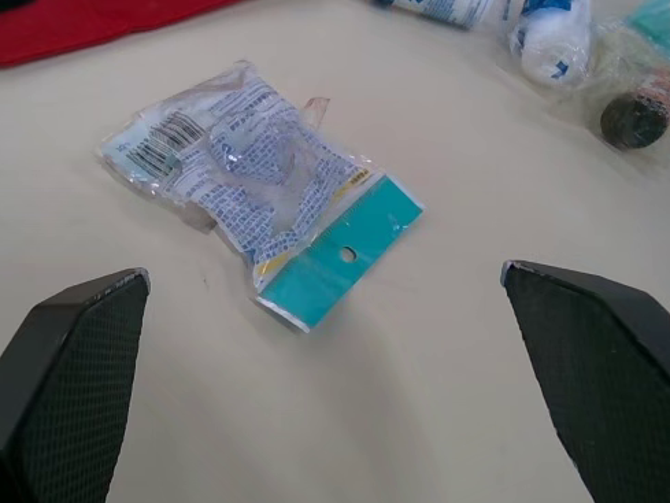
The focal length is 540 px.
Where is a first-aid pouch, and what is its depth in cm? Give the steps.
Position in the image: (241, 158)
Endpoints: (176, 95), (364, 272)
Size in pixels = sqrt((364 - 176)^2 + (272 - 95)^2) = 258 px
Real size: about 8.5 cm
Depth = focal length * real size / size in pixels = 540 * 8.5 / 258 = 17.8 cm
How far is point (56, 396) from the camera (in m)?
0.06
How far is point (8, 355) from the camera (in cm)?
6.7
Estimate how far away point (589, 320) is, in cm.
7.5
